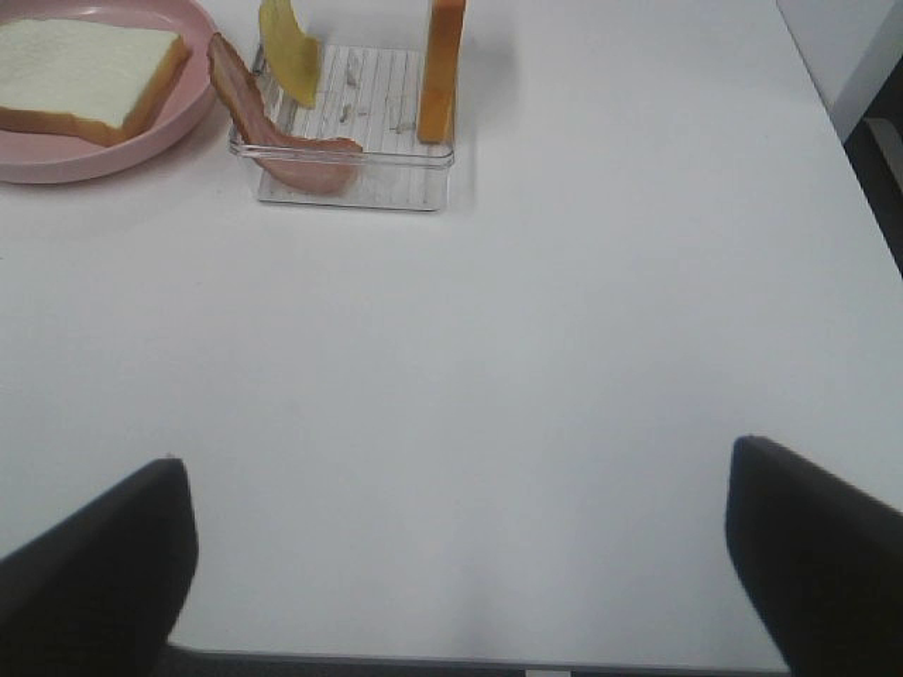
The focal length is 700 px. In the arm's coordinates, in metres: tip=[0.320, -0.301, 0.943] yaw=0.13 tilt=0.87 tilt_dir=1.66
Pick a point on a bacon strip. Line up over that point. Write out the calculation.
Bacon strip: at (328, 177)
Going straight down, the gripper lands at: (414, 623)
Offset right in the image ≈ -0.058 m
Offset up in the image ≈ 0.254 m
Image right, in the arm's axes = (cos(yaw), sin(yaw)) = (cos(0.13), sin(0.13)) = (0.992, 0.130)
Image up, in the arm's axes = (-sin(yaw), cos(yaw)) = (-0.130, 0.992)
Move = offset right × image right + offset up × image up = -0.058 × (0.992, 0.130) + 0.254 × (-0.130, 0.992) = (-0.091, 0.244) m
Target = tip + move = (0.320, -0.301) + (-0.091, 0.244) = (0.229, -0.057) m
Length of the move = √((-0.091)² + 0.244²) = 0.260 m
Lined up before moving (within 0.02 m)? 0.260 ≥ 0.02, so no
